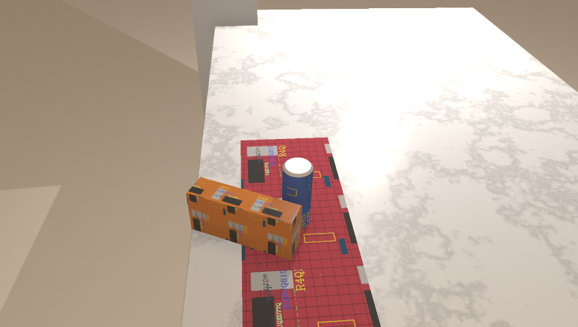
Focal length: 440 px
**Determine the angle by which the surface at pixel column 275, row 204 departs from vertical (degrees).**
90

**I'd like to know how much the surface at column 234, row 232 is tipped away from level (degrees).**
90

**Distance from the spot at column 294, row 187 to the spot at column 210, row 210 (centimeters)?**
15.1

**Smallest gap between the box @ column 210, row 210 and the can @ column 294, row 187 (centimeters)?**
1.8

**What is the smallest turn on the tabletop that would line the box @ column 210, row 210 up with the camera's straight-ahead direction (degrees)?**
70

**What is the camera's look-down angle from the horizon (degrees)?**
38

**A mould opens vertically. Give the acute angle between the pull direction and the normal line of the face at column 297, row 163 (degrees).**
0

